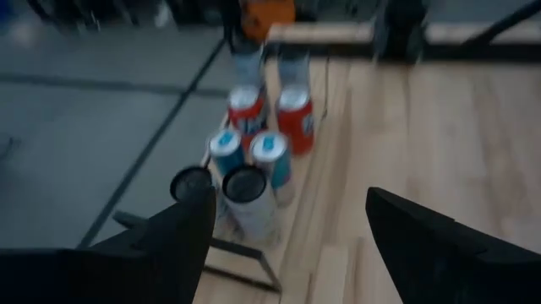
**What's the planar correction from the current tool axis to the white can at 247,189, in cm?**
4.0 cm left, 8.9 cm down

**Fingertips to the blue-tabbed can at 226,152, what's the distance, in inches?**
11.3 in

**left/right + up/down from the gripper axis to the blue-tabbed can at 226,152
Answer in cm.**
7.6 cm left, 7.4 cm down

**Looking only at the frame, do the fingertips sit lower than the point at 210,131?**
yes

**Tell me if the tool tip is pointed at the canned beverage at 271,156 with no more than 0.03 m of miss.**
no

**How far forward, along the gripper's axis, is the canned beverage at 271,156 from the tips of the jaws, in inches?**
9.7 in

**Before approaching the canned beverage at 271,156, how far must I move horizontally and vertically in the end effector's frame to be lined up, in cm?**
1.2 cm left, 7.2 cm down

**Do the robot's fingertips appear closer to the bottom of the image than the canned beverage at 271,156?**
yes

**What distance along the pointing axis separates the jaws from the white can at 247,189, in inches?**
7.3 in

